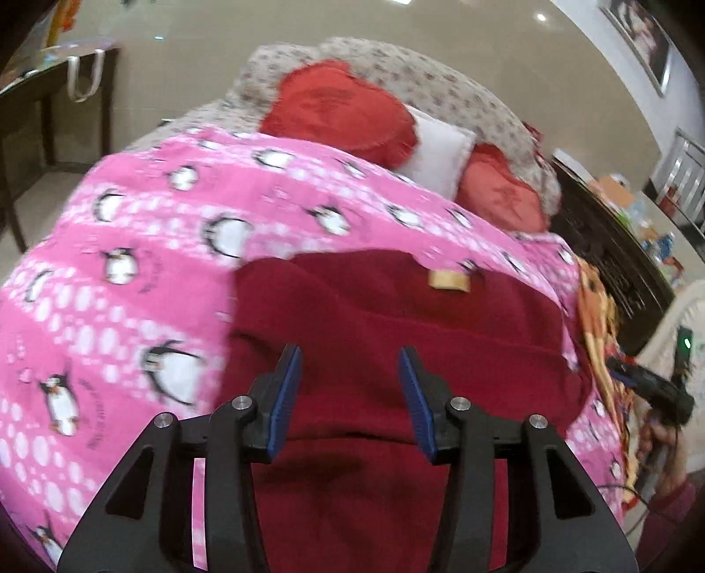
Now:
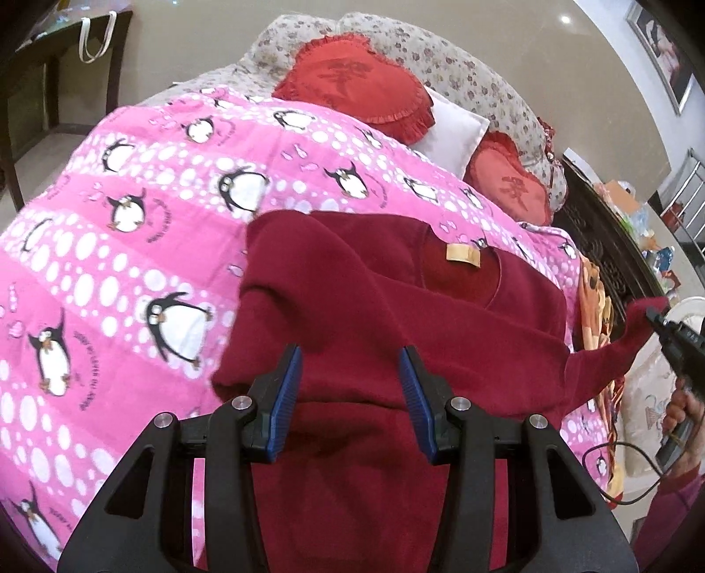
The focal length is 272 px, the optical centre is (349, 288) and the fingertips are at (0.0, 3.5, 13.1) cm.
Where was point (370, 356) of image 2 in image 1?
[359, 391]
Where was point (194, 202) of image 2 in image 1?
[181, 251]
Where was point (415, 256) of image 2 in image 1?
[400, 289]
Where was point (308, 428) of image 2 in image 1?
[302, 462]
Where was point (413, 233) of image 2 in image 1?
[396, 266]
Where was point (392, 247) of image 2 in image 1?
[376, 282]
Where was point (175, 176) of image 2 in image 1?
[162, 225]
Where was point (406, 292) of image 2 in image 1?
[392, 327]
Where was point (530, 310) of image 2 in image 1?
[523, 327]
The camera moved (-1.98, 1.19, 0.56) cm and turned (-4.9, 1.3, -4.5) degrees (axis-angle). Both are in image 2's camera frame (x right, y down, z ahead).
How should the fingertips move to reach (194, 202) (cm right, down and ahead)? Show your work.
Match in image 1: (181, 251)
Lens distortion: too large to triangulate
Depth by eye ≈ 20.9 cm
Right of the camera ≈ -14.0 cm
Down from the camera ≈ -7.9 cm
From the fingertips = (right, down, depth) - fingertips = (-14.0, -7.9, 20.9) - (0.0, 3.5, 13.1) = (-14.0, -11.4, 7.8) cm
If I closed now, would that point be between the fingertips? no
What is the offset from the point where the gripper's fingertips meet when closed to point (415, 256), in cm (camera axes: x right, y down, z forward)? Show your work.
Match in image 1: (400, 289)
Lens distortion: too large to triangulate
Depth by eye ≈ 24.5 cm
Right of the camera ≈ 6.1 cm
Down from the camera ≈ -3.0 cm
From the fingertips = (right, down, depth) - fingertips = (6.1, -3.0, 24.5) - (0.0, 3.5, 13.1) = (6.1, -6.5, 11.4) cm
If I closed now, would that point be between the fingertips? no
